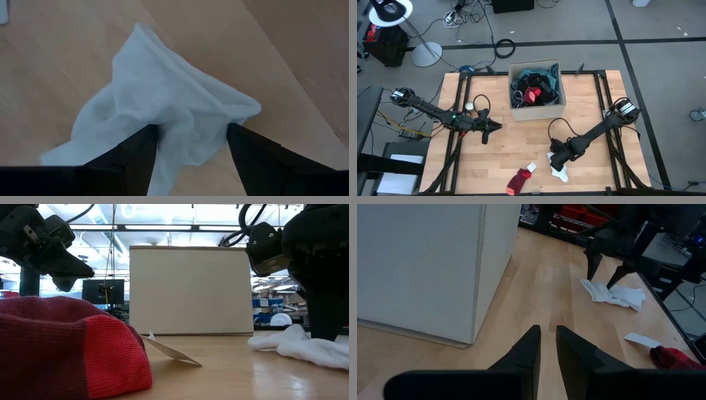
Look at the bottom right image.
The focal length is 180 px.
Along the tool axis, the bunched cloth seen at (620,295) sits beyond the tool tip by 303 mm.
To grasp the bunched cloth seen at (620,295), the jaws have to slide right.
